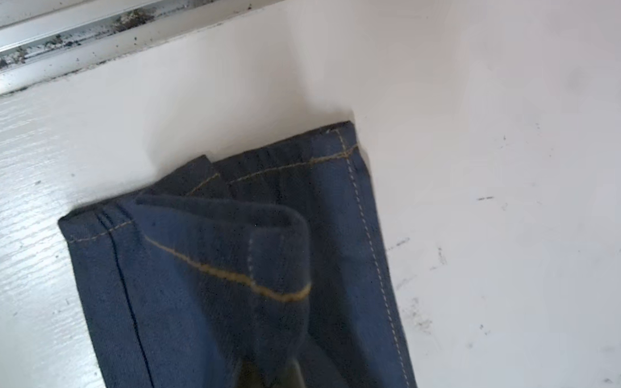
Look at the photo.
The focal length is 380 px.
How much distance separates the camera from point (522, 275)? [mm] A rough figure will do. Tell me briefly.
Somewhere near 281 mm.
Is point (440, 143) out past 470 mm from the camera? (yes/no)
no
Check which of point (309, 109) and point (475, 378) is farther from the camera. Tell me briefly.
Point (475, 378), I'd say.
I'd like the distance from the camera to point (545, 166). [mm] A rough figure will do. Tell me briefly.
271 mm, roughly.
